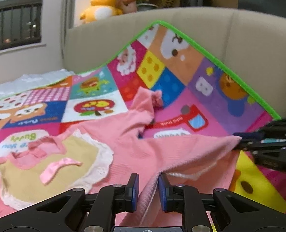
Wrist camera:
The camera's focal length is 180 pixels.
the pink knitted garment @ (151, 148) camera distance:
12.5 in
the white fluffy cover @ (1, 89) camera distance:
31.7 in
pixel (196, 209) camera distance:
2.8 in
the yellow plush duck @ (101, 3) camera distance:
44.9 in
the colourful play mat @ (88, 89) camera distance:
27.5 in
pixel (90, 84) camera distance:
29.0 in
